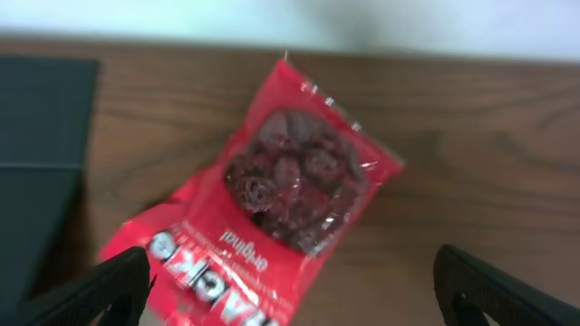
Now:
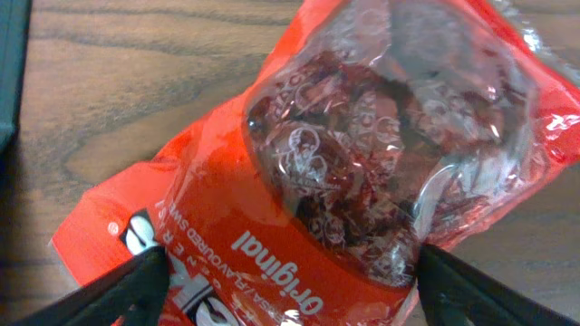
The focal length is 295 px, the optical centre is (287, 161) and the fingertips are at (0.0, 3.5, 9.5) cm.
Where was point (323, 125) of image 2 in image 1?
[261, 177]
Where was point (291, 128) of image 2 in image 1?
[246, 179]
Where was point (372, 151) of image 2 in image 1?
[287, 187]
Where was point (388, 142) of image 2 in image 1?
[294, 181]
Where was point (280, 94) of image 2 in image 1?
[239, 162]
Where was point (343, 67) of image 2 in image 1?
[271, 147]
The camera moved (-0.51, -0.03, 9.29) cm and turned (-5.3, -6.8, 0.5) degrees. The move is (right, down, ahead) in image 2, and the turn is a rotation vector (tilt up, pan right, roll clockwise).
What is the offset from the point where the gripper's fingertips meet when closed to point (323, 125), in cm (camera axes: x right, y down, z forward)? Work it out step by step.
Match in image 1: (261, 177)
Lens distortion: small
Corrected for the turn = (261, 177) rotated by (5.3, 6.8, -0.5) degrees = (296, 150)
Disparity in x = 296 - 323 = -27 px
Pixels from centre = 296 - 287 = 9 px
Depth = (focal length · move right - pixels from centre · move ahead) / disparity = (295 · (-0.51) - 9 · 9.29) / (-27) = (-150.45 - 83.61) / (-27) = -234.06 / (-27) = 8.7 cm
Right of the camera = (x - centre x) · depth / focal length = (323 - 287) · 8.7 / 295 = 1.1 cm
Down from the camera = (y - centre y) · depth / focal length = (125 - 161) · 8.7 / 295 = -1.1 cm
From the fingertips = (right, down, depth) - fingertips = (1.1, -1.1, 8.7) - (0.0, 3.5, 9.5) = (1.1, -4.6, -0.8) cm
Between the fingers? no
